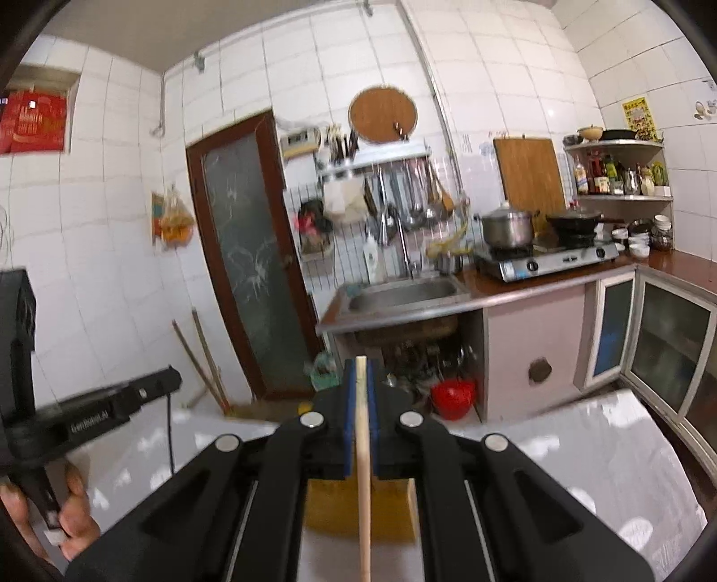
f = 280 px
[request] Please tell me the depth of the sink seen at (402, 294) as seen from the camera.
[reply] approx. 117 cm
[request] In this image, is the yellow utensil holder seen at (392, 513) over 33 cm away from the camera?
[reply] no
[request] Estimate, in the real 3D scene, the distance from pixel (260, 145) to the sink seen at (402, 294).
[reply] approx. 116 cm
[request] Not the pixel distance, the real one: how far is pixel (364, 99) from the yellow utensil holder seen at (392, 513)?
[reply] approx. 164 cm
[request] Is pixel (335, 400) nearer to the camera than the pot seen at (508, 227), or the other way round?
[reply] pixel (335, 400)
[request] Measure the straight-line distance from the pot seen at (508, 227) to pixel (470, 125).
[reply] approx. 70 cm
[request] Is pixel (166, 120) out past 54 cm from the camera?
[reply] yes
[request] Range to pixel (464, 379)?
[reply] approx. 123 cm
